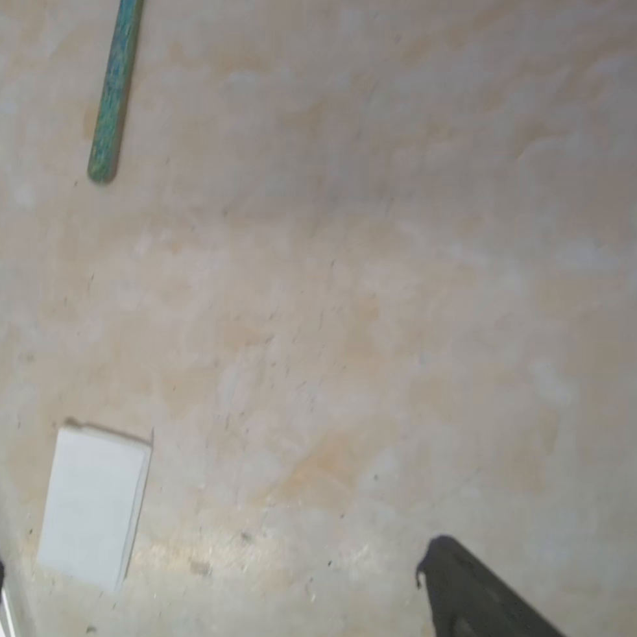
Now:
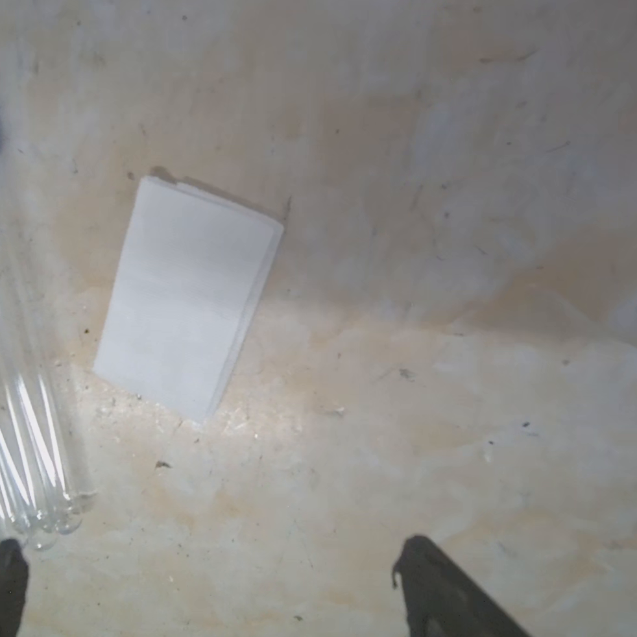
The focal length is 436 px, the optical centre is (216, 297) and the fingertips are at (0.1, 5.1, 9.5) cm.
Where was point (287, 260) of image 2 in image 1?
[156, 469]
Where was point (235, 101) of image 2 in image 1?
[112, 376]
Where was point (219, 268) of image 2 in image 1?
[113, 482]
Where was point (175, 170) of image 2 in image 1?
[81, 418]
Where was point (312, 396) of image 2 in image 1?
[188, 560]
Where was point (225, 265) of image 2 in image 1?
[116, 479]
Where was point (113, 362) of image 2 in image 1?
[50, 552]
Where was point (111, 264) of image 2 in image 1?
[45, 482]
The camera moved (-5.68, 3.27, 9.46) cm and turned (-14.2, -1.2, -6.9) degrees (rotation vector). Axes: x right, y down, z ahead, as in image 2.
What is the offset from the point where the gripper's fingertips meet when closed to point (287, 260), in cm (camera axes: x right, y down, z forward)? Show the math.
Match in image 1: (156, 469)
Lens distortion: small
Corrected for the turn = (156, 469) rotated by (14.2, 1.2, 6.9) degrees = (156, 346)
Shift in x = 156 − 287 = -131 px
Pixels from centre = 156 − 216 = -60 px
Depth = (focal length × move right − pixels from centre × move ahead) / shift = (436 × (-5.68) − (-60) × 9.46) / (-131) = (-2476.48 − (-567.6)) / (-131) = -1908.88 / (-131) = 14.6 cm
Right of the camera = (x − centre x) × depth / focal length = (287 − 216) × 14.6 / 436 = 2.4 cm
Down from the camera = (y − centre y) × depth / focal length = (260 − 297) × 14.6 / 436 = -1.2 cm
From the fingertips = (right, down, depth) − fingertips = (2.4, -1.2, 14.6) − (0.1, 5.1, 9.5) = (2.3, -6.3, 5.1) cm
Between the fingers? no
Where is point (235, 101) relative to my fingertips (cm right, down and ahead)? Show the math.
Match in image 1: (112, 376)
Lens distortion: small, but non-square pixels can throw off triangulation
Depth ≈ 13.9 cm
Right of the camera ≈ 0.6 cm
Down from the camera ≈ -5.8 cm
From the fingertips = (right, down, depth) − fingertips = (0.6, -5.8, 13.9) − (0.1, 5.1, 9.5) = (0.5, -10.9, 4.4) cm
Between the fingers? no
